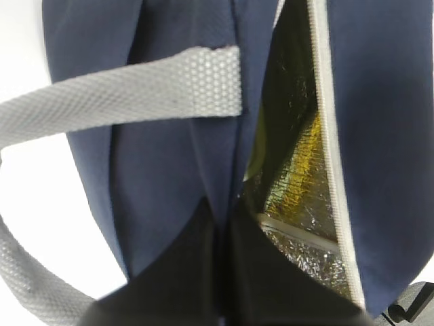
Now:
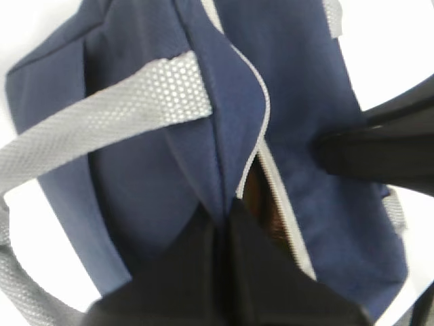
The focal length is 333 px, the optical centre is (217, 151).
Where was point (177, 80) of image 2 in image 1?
moved
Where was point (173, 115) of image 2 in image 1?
moved
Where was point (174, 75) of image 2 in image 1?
moved
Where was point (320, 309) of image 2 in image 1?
on the gripper
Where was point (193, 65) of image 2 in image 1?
moved
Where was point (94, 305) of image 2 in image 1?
on the gripper
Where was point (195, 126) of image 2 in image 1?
moved
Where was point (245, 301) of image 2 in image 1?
on the gripper
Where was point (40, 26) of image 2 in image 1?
out of view
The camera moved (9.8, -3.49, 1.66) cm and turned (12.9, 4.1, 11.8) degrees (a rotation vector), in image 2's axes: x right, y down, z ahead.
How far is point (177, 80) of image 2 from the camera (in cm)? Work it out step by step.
In image 1: it moved, so can't triangulate
Depth by eye ≈ 9.3 cm
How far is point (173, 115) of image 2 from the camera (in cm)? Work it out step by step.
In image 1: it moved, so can't triangulate
Depth by eye ≈ 9.5 cm
